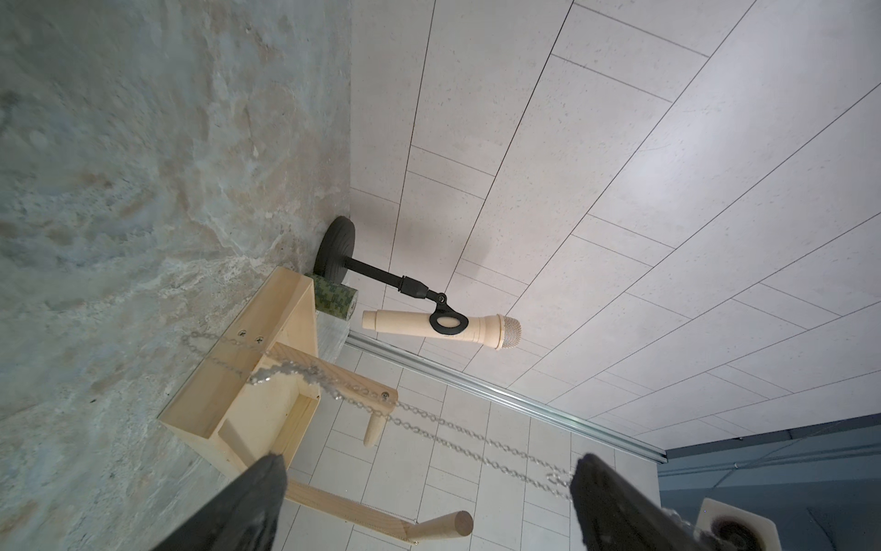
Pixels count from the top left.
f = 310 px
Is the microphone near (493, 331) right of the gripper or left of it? Going by the photo, right.
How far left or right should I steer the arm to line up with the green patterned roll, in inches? Approximately 4.3 inches left.
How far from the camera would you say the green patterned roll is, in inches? Estimated at 14.3 inches.
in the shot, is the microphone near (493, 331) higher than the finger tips Yes.
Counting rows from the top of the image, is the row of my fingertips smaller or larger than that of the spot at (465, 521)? The row number is smaller for the fingertips.
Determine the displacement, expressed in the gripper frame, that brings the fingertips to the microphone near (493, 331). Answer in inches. It's 3.7 inches right, 6.2 inches down and 11.7 inches forward in the gripper's frame.
